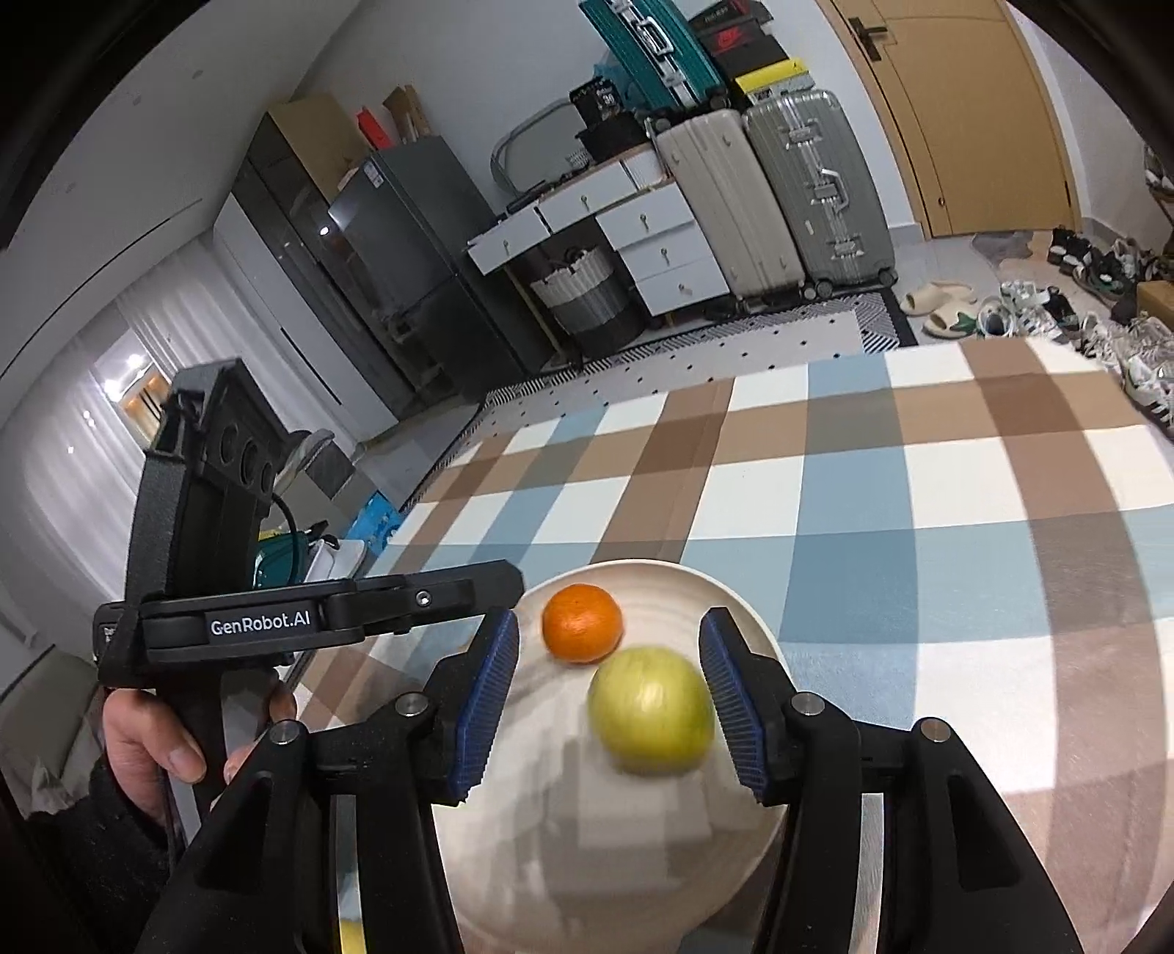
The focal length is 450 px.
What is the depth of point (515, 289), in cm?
191.3
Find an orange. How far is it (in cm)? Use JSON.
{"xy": [580, 617], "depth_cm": 19.4}
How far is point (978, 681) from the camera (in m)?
0.112
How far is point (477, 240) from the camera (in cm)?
161.6
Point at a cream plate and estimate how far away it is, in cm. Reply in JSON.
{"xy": [564, 853], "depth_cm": 14.1}
